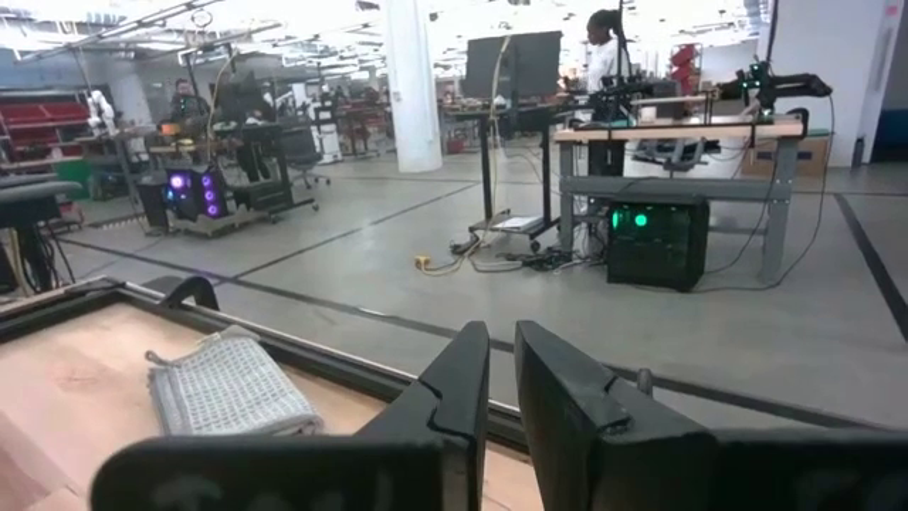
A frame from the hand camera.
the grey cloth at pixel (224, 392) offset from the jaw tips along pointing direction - 9.1 in
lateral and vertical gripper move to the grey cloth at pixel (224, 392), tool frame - left: 8.2 in, down: 7.5 in
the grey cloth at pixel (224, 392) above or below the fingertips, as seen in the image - below
